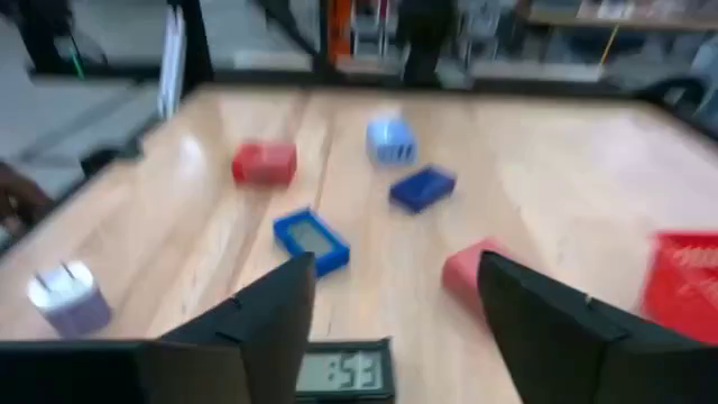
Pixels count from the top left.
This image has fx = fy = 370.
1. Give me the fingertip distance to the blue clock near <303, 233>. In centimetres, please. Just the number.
18.9
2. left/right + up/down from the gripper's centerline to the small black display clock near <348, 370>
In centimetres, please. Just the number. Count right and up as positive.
[-1.7, -10.1]
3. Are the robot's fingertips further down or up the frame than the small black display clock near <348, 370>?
up
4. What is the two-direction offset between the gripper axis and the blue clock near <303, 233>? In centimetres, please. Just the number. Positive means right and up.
[-5.6, -6.9]
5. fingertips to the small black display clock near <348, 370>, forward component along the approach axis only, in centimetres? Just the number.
5.9
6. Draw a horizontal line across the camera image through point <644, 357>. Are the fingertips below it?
no
